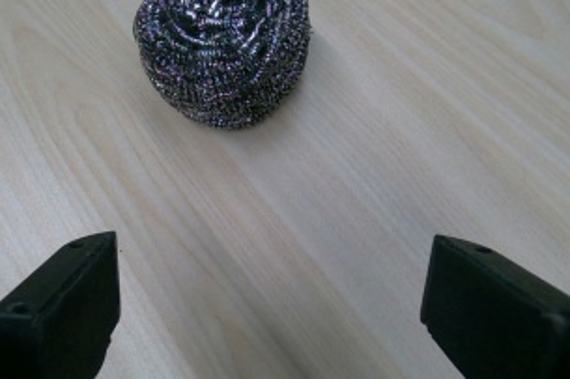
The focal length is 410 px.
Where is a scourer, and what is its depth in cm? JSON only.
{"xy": [223, 56], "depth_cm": 12.8}
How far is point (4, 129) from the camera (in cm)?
16.6
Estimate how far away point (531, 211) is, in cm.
14.7
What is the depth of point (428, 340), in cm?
13.9
